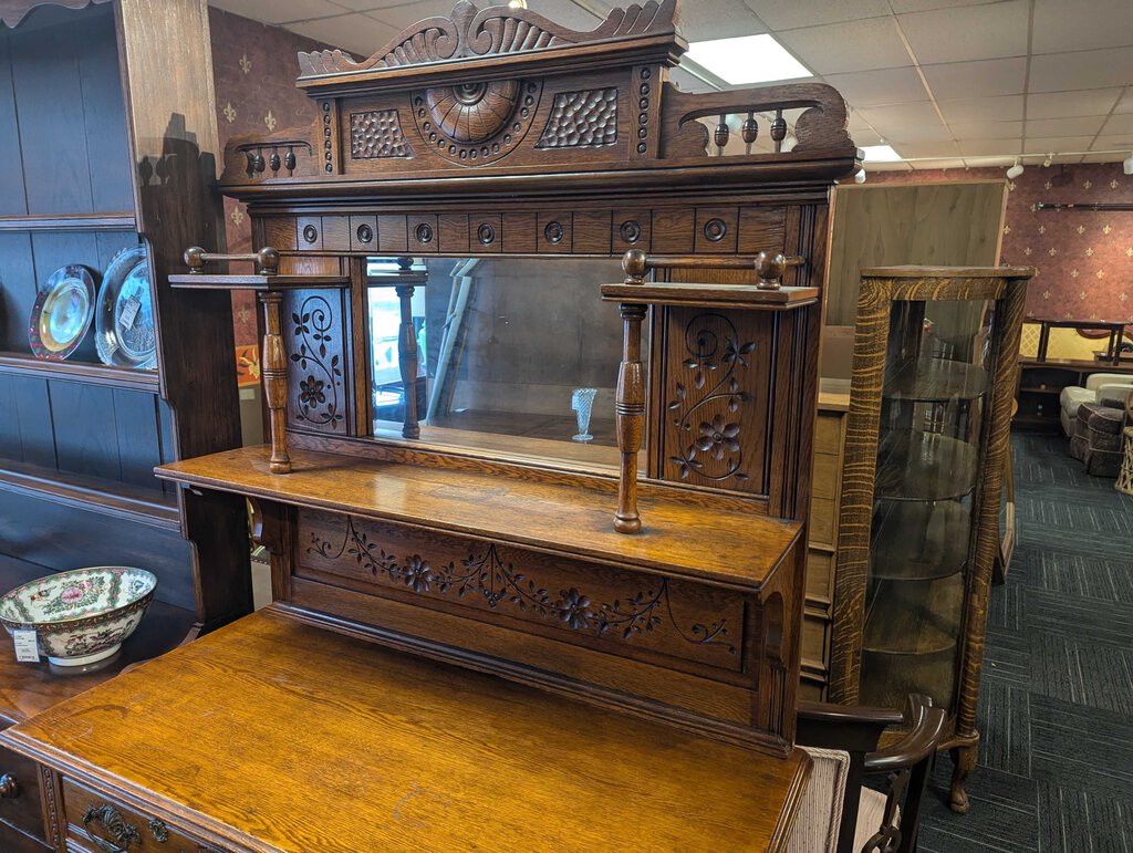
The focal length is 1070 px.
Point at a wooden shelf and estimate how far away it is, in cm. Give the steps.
Position in the image: (510, 510)
Edge pixels: (156, 469), (782, 555)
Size in the image = √((782 - 156)² + (555 - 469)²) = 632 px
True size ≈ 113.1 cm
Distance from the camera = focal length · true size / size in the image = 1070 · 113.1 / 632 = 191.5 cm
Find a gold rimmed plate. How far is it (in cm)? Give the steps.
Position in the image: (61, 313)
Edge pixels: (44, 359), (80, 266)
Size in the image = √((80 - 44)² + (359 - 266)²) = 100 px
True size ≈ 24.4 cm
Distance from the camera = focal length · true size / size in the image = 1070 · 24.4 / 100 = 261.1 cm
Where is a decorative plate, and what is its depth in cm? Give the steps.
Position in the image: (126, 313)
Edge pixels: (126, 249), (127, 366)
Size in the image = √((127 - 126)² + (366 - 249)²) = 117 px
True size ≈ 27.3 cm
Distance from the camera = focal length · true size / size in the image = 1070 · 27.3 / 117 = 249.7 cm
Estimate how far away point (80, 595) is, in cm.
255.1
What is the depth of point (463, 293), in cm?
210.0
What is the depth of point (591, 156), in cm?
188.7
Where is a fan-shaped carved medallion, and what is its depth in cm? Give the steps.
Position in the image: (476, 117)
Edge pixels: (417, 128), (537, 107)
Size in the image = √((537 - 417)² + (128 - 107)²) = 122 px
True size ≈ 22.4 cm
Distance from the camera = focal length · true size / size in the image = 1070 · 22.4 / 122 = 196.5 cm
